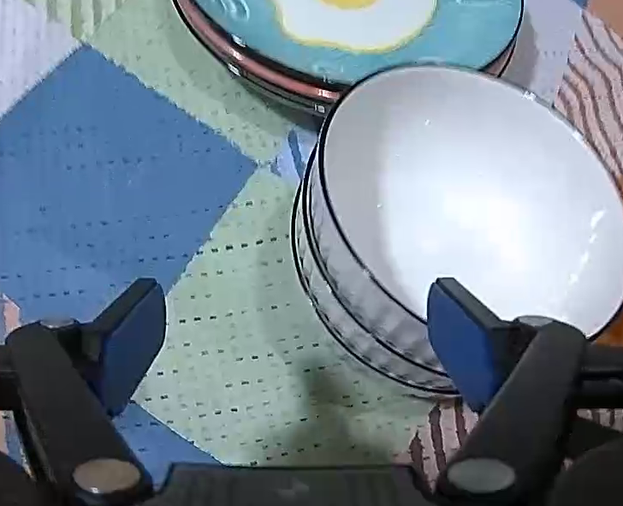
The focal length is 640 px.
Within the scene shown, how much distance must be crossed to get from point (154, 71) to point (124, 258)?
0.341 feet

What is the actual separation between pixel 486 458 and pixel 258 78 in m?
0.239

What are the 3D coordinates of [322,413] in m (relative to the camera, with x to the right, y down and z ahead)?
(0.005, 0.068, 0.266)

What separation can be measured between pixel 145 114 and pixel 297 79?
0.081 m

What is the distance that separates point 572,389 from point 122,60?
0.952 ft

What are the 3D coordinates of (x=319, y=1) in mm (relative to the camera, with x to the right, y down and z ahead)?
(5, -134, 323)

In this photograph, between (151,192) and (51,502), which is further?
(151,192)

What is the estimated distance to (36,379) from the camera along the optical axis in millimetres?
84

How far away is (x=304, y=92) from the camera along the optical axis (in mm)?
278

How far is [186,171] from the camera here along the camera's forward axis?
0.296 metres

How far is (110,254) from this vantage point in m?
0.272

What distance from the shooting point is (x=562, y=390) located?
8.3 centimetres

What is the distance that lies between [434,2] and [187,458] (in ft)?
0.892

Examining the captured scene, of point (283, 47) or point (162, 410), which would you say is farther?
point (283, 47)

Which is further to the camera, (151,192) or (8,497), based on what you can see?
(151,192)

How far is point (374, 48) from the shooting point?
12.52 inches

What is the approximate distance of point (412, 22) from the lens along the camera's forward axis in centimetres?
33.0

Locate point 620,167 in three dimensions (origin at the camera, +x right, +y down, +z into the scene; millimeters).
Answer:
(188, -46, 354)

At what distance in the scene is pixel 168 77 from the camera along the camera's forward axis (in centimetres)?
31.3

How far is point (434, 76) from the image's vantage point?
0.760ft

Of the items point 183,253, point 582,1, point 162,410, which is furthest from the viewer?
point 582,1

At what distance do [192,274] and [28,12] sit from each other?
0.175 meters

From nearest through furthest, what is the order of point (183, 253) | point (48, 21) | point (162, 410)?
point (162, 410) < point (183, 253) < point (48, 21)
